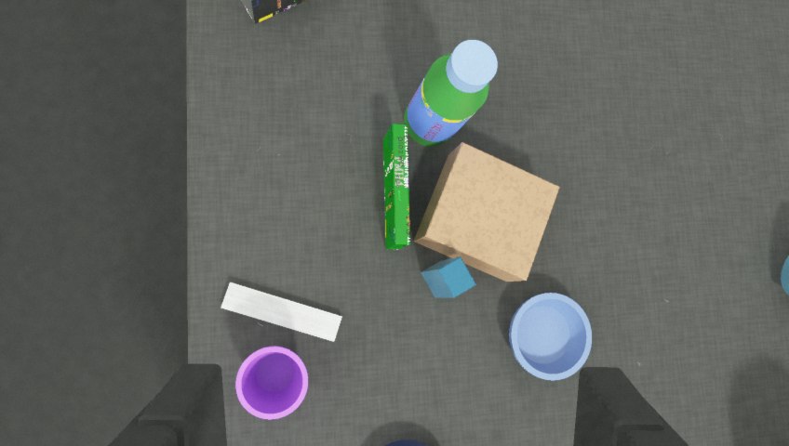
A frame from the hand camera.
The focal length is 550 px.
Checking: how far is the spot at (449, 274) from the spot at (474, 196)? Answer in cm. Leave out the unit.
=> 6.6
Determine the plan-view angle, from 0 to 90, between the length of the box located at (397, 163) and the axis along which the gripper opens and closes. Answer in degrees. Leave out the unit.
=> 88
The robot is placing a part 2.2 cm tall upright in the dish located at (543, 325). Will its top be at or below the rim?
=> No
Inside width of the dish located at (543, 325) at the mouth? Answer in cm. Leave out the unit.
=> 5.8
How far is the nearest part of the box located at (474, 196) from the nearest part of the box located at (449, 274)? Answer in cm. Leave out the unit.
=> 0.6
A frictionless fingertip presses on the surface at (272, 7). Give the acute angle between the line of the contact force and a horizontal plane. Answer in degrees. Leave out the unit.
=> 0
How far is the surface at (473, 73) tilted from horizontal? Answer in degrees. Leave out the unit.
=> 0
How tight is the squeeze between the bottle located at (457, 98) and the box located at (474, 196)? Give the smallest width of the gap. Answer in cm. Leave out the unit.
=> 1.0
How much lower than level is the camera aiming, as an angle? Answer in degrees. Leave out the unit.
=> 78
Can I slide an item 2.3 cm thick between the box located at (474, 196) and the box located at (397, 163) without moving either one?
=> No
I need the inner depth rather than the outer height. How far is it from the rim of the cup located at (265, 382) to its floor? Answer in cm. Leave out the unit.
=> 4.8
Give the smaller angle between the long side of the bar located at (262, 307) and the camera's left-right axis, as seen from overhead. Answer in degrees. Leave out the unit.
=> 17
